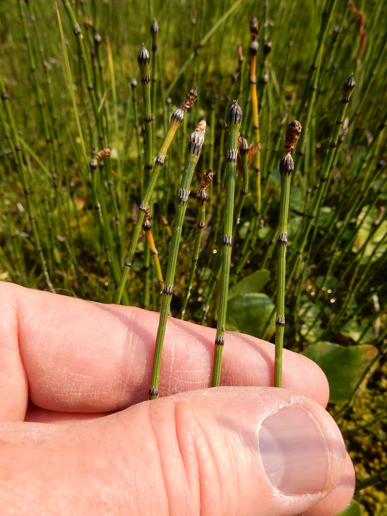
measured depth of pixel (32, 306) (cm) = 12
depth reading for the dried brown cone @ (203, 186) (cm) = 10
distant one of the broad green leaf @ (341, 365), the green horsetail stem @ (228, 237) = broad green leaf
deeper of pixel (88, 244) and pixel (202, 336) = pixel (88, 244)
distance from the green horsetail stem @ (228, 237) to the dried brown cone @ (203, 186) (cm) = 1
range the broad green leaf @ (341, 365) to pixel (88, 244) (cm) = 10
